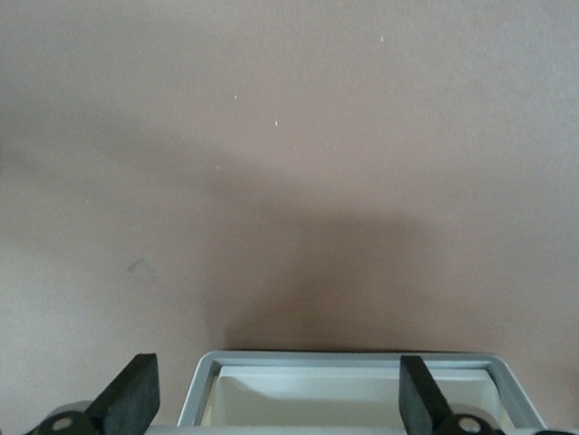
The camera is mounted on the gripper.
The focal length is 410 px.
[request] what is distance of the spot at pixel (176, 300) to the camera
Report lengths in centimetres. Leave out the unit.
[reply] 38.6
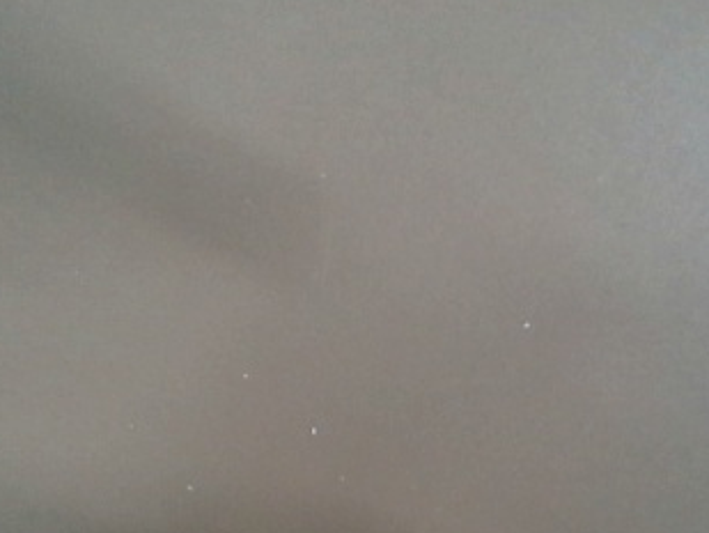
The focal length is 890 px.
[request] what is distance of the spot at pixel (86, 143) to the camera
Report lengths in centimetres. Leave out the unit.
[reply] 33.6
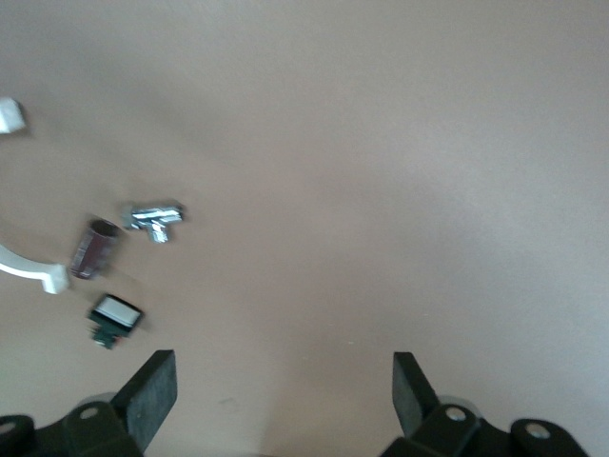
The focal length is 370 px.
[request] what is distance of the spot at pixel (372, 400) to the camera
Report lengths in centimetres. Leave out the unit.
[reply] 48.3
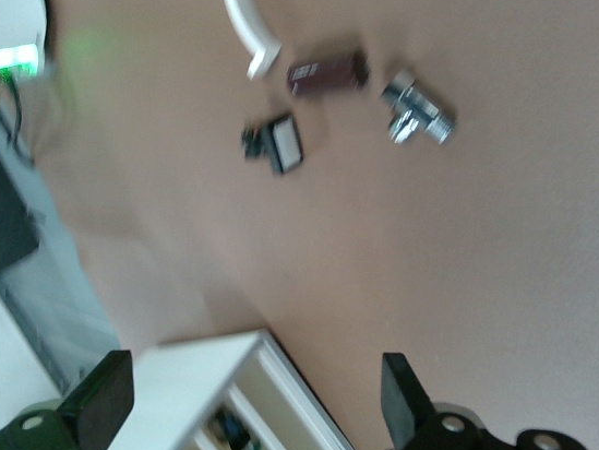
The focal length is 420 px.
[request] what is distance of the spot at pixel (550, 176) to the camera
Report lengths in centimetres. Leave out the unit.
[reply] 30.7
